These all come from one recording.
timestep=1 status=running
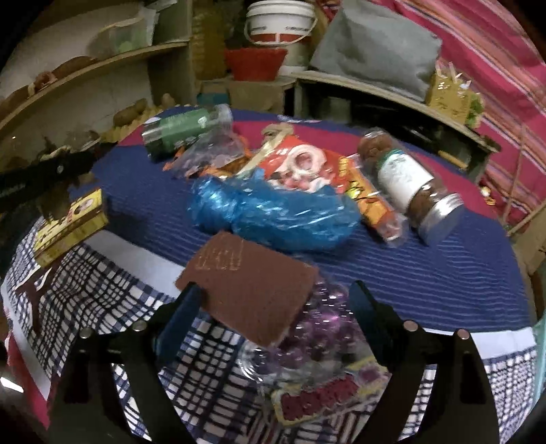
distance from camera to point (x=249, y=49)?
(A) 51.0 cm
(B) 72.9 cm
A
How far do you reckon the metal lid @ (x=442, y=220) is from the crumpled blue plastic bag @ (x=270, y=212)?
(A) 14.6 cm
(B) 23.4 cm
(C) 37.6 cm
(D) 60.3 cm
A
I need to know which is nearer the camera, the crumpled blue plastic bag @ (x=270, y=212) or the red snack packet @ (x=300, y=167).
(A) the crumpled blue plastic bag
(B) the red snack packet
A
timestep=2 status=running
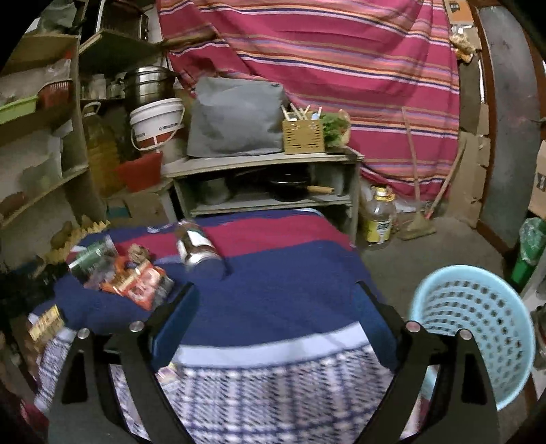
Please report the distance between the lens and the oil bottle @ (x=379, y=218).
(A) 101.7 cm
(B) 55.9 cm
A
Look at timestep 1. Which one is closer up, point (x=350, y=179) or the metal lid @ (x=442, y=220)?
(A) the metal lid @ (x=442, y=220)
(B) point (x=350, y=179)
A
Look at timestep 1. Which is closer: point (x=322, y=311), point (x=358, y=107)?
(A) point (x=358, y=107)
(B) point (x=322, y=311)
B
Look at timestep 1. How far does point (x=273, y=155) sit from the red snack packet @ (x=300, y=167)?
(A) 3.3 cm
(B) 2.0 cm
A
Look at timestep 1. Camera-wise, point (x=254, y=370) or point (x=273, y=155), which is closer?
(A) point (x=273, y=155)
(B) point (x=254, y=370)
B
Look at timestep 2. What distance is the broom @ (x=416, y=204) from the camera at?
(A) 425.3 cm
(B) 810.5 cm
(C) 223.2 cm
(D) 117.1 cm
D
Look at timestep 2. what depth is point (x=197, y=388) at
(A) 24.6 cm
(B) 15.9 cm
B
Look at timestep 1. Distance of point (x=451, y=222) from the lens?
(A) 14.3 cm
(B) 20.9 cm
A
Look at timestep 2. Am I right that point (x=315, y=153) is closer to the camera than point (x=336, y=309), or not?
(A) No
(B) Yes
A
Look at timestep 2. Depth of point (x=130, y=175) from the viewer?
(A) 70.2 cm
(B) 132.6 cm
A
